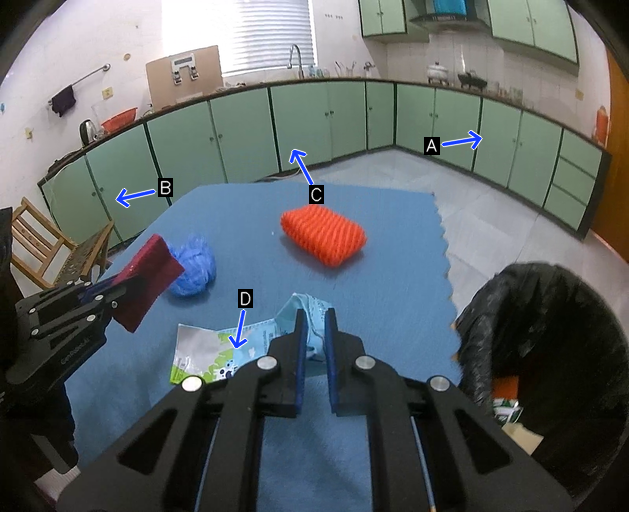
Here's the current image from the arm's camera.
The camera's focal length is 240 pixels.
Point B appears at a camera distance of 1119 mm.
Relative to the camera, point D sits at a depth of 152 mm.
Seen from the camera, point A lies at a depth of 1455 mm.
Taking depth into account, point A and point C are 1528 mm apart.
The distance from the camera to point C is 1722 mm.
